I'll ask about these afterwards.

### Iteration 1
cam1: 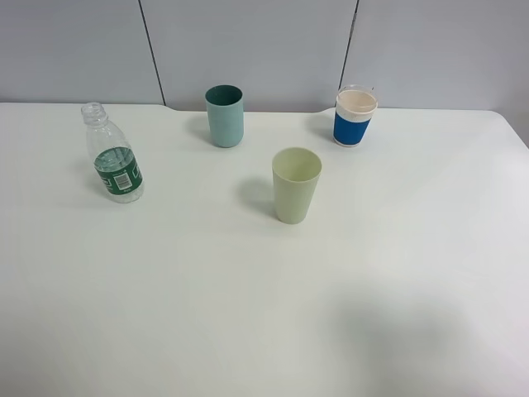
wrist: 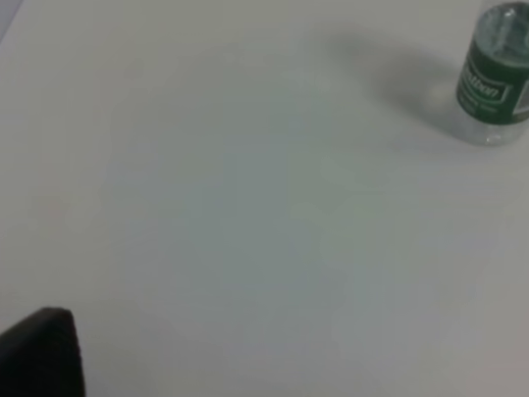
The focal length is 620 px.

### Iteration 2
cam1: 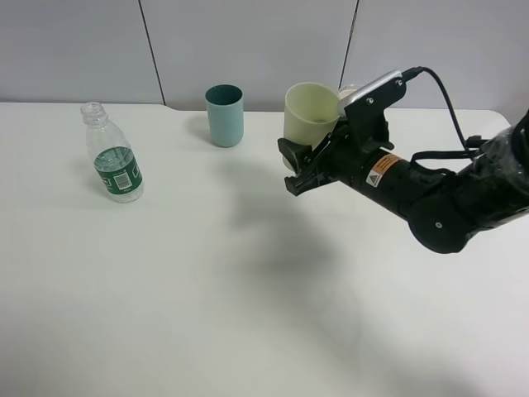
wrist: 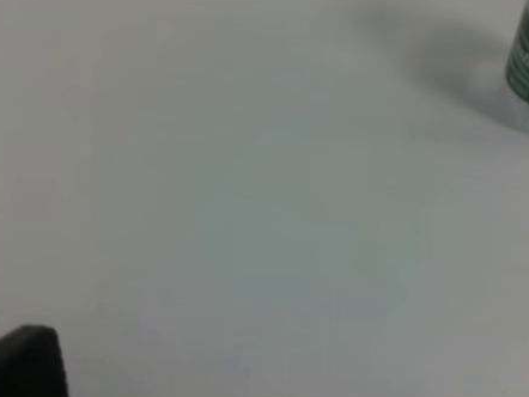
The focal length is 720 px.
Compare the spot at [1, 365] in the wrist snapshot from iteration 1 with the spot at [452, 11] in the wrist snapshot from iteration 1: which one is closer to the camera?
spot at [1, 365] in the wrist snapshot from iteration 1

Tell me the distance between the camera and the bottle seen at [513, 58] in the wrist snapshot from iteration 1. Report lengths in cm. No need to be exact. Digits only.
38

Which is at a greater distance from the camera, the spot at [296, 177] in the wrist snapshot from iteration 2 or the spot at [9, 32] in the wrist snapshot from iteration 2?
spot at [9, 32] in the wrist snapshot from iteration 2

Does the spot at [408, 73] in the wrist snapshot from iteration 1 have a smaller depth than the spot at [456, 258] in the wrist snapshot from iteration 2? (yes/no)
No.

